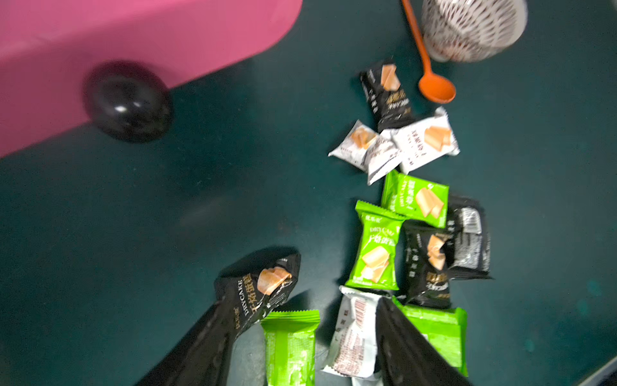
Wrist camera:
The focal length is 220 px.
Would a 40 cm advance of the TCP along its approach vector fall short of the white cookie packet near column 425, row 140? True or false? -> False.
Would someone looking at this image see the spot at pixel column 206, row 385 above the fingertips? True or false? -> False.
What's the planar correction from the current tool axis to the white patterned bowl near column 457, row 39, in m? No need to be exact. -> 0.16 m to the right, then 0.12 m up.
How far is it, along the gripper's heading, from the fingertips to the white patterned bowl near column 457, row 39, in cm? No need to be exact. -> 21 cm.
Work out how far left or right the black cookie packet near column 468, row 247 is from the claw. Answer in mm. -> 165 mm to the right.
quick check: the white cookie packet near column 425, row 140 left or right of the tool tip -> Right.
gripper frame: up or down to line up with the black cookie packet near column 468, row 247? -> Down.
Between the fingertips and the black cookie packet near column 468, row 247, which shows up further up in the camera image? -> The black cookie packet near column 468, row 247.
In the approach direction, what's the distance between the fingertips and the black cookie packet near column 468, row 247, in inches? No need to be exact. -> 4 in.
